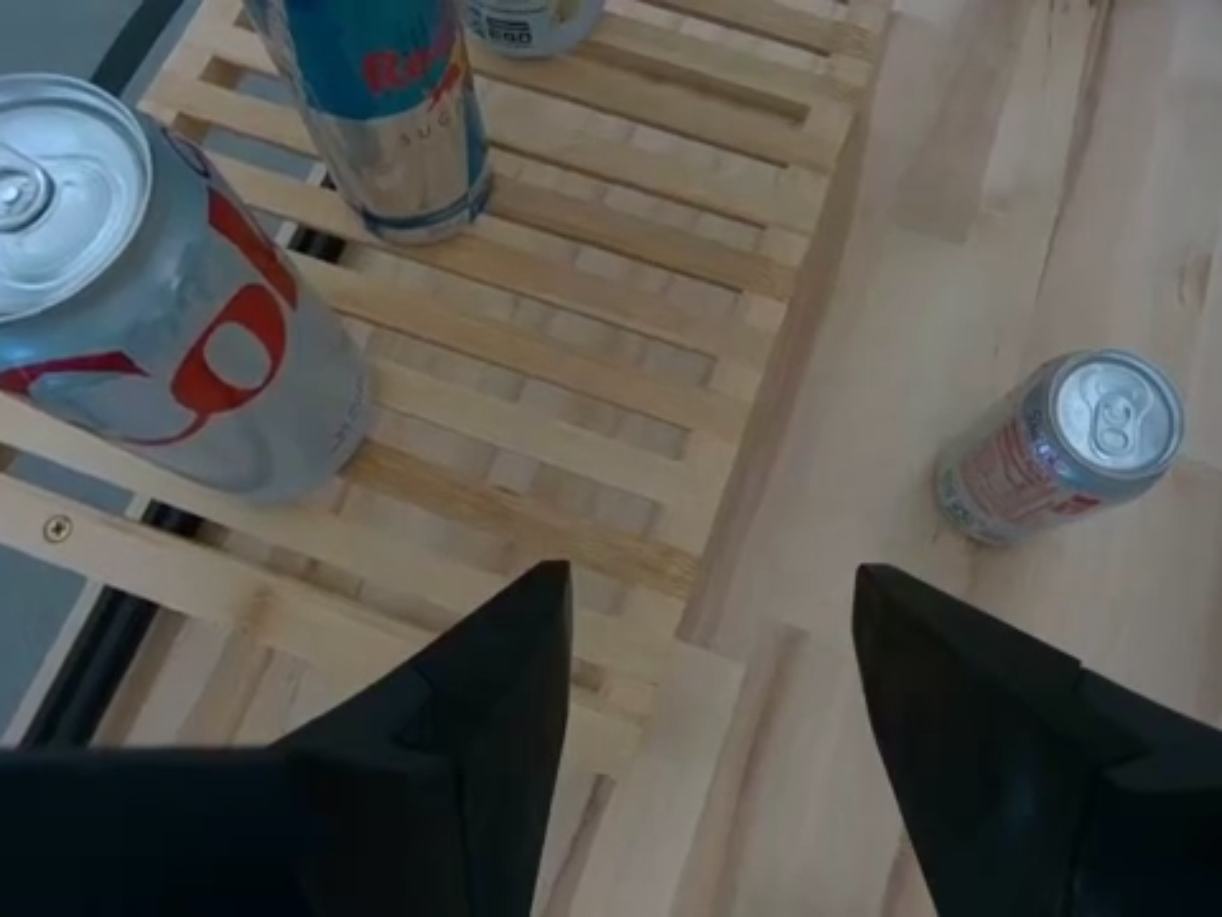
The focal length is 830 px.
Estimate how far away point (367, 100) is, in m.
0.217
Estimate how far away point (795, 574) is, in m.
0.428
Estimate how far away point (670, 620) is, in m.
0.254
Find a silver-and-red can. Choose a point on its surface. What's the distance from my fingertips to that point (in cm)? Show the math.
Where the fingertips would meet: at (734, 611), depth ~ 11.0 cm
Silver-and-red can: at (95, 281), depth ~ 15.0 cm
Forward = object depth - fingertip depth = 15.0 - 11.0 = 4.0 cm
Right of the fingertips ~ -11.3 cm
Down from the fingertips ~ -5.3 cm
Straight-line distance = sqrt(forward**2 + right**2 + down**2) = sqrt(4.0**2 + (-11.3)**2 + (-5.3)**2) = 13.1 cm
